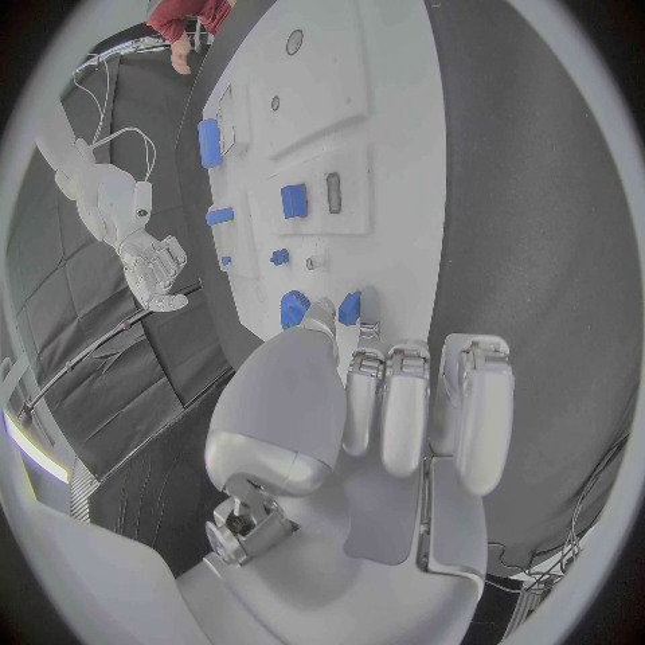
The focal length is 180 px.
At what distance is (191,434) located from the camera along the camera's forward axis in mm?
786

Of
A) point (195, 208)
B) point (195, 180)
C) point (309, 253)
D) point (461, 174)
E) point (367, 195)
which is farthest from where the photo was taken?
point (195, 208)

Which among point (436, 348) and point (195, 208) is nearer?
point (436, 348)

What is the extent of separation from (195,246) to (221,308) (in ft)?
0.796

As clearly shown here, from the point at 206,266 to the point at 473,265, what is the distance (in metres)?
0.638

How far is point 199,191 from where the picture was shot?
13.98 inches

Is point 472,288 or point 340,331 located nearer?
point 472,288

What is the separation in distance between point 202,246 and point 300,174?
0.495 metres

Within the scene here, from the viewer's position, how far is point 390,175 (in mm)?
99

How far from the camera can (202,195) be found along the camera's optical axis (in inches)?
13.65

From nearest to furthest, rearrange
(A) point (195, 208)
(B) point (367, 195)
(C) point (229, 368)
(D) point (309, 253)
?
(B) point (367, 195)
(D) point (309, 253)
(A) point (195, 208)
(C) point (229, 368)

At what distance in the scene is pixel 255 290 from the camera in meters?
0.279

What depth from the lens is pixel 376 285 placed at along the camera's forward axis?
0.139 m

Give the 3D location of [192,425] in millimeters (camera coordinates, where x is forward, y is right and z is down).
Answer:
(836, -781, 492)

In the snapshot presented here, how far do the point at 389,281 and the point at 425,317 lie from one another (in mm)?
35

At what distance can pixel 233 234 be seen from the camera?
0.246 m

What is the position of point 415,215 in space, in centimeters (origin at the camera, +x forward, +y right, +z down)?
(9.8, 5.7, -5.4)

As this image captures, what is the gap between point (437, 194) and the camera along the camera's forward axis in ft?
0.277

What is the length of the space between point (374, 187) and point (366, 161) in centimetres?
1.5

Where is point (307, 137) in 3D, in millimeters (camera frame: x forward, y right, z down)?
(117, -14, -119)

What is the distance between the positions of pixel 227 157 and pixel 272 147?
0.435ft

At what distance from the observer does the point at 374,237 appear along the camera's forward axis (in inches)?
4.89

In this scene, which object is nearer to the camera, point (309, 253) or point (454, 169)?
point (454, 169)
